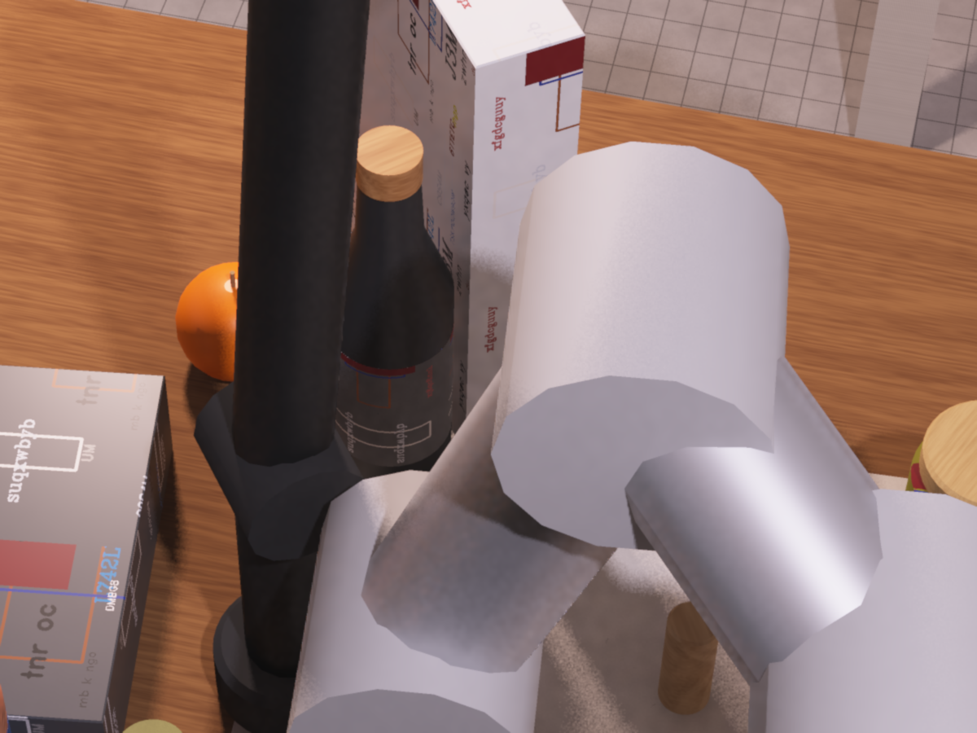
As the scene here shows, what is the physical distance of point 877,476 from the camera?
139.7 centimetres

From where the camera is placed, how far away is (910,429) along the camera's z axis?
55.84 inches

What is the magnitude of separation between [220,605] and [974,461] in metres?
0.370

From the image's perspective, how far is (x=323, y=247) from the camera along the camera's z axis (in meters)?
1.053

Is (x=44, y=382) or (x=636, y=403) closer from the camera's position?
(x=636, y=403)

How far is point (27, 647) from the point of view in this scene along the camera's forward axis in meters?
1.252

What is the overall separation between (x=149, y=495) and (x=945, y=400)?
0.415 meters

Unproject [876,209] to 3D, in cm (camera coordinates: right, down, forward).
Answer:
(21.2, -8.6, 151.4)

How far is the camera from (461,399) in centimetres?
137.4

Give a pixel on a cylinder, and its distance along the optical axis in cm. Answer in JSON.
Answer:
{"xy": [686, 661], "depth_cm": 126.9}

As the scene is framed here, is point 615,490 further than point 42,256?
No

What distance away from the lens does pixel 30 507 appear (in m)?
1.302

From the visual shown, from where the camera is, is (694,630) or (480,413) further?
(694,630)

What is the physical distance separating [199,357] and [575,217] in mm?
483

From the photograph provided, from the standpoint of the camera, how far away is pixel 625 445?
0.925 meters

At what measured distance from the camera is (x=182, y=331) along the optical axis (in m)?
1.400

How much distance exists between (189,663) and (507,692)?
0.283 meters

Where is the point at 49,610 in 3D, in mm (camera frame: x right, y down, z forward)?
(-201, 112, 1265)
